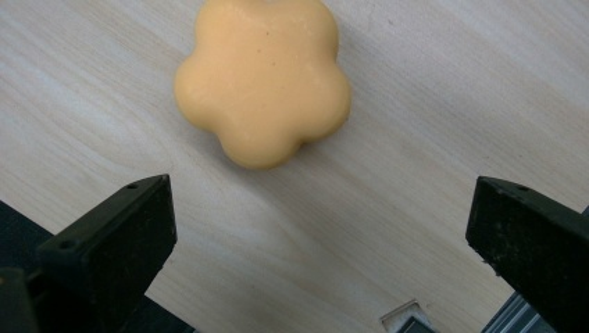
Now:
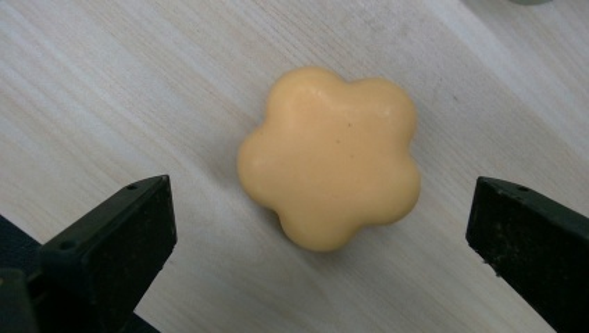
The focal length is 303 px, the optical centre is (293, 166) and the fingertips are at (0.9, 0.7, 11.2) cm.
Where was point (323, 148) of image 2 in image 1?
[246, 58]
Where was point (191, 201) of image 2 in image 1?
[149, 151]
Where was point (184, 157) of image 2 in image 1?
[138, 108]
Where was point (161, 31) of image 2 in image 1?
out of view
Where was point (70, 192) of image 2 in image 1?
[41, 158]
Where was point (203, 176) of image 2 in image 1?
[158, 125]
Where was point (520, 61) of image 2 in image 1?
out of view
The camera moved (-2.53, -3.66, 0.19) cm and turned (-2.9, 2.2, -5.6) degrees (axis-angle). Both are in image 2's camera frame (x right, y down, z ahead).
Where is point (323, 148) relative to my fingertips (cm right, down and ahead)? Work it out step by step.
Same point in image 1: (246, 58)
Lens distortion: small
Corrected for the turn = (246, 58) rotated by (2.9, -2.2, 5.6) degrees = (245, 35)
Parallax in y = 35 - 148 = -113 px
Pixels from centre = 35 - 166 = -131 px
Depth = (focal length × move down - pixels from centre × move ahead) / parallax = (303 × (-3.66) - (-131) × 0.19) / (-113) = (-1108.98 - (-24.89)) / (-113) = -1084.09 / (-113) = 9.6 cm
Right of the camera = (x - centre x) × depth / focal length = (323 - 293) × 9.6 / 303 = 1.0 cm
Down from the camera = (y - centre y) × depth / focal length = (148 - 166) × 9.6 / 303 = -0.6 cm
Offset = (right, down, depth) - fingertips = (1.0, -0.6, 9.6) - (0.9, 0.7, 11.2) = (0.1, -1.3, -1.6) cm
Between the fingers? maybe
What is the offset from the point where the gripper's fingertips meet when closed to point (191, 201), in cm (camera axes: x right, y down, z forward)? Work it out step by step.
Same point in image 1: (149, 151)
Lens distortion: small
Corrected for the turn = (149, 151) rotated by (2.9, -2.2, 5.6) degrees = (137, 120)
Parallax in y = 120 - 201 = -81 px
Pixels from centre = 120 - 166 = -46 px
Depth = (focal length × move down - pixels from centre × move ahead) / parallax = (303 × (-3.66) - (-46) × 0.19) / (-81) = (-1108.98 - (-8.74)) / (-81) = -1100.24 / (-81) = 13.6 cm
Right of the camera = (x - centre x) × depth / focal length = (191 - 293) × 13.6 / 303 = -4.6 cm
Down from the camera = (y - centre y) × depth / focal length = (201 - 166) × 13.6 / 303 = 1.6 cm
Offset = (right, down, depth) - fingertips = (-4.6, 1.6, 13.6) - (0.9, 0.7, 11.2) = (-5.5, 0.9, 2.4) cm
Between the fingers? no
